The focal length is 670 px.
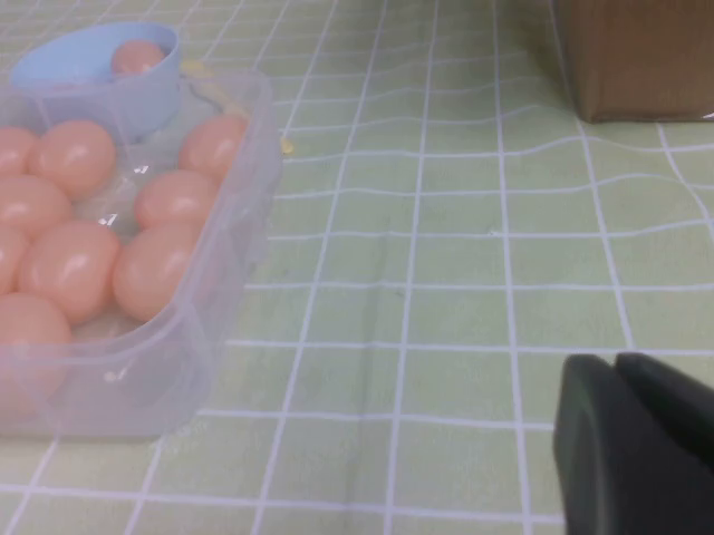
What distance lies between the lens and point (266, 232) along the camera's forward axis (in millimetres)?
379

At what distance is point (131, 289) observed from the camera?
1.013 feet

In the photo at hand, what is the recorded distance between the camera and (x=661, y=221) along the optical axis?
0.342m

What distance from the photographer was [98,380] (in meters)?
0.249

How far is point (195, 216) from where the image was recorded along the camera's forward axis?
33.8cm

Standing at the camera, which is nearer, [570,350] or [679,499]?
[679,499]

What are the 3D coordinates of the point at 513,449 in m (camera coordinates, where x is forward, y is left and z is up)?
(0.255, -0.062, -0.066)

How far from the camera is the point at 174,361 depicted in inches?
10.23

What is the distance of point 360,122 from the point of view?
0.461 meters

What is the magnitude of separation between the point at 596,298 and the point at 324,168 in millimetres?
188

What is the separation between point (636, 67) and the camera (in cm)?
39.5

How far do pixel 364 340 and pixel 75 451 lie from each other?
0.429 ft

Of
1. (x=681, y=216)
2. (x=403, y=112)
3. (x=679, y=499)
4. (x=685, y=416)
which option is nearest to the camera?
(x=679, y=499)

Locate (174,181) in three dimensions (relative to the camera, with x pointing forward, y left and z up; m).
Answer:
(0.346, 0.089, 0.048)

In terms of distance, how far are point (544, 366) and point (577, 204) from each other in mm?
116

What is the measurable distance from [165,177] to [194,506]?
171 mm

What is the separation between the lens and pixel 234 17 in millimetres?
646

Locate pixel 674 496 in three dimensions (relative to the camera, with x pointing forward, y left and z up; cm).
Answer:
(7.1, -3.4, -2.3)

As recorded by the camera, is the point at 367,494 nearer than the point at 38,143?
Yes

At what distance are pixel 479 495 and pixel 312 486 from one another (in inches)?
2.41

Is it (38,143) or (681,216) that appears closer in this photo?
(681,216)

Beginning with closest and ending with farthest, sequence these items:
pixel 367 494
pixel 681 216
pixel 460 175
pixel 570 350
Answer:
pixel 367 494
pixel 570 350
pixel 681 216
pixel 460 175

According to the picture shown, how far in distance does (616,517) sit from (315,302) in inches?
10.54
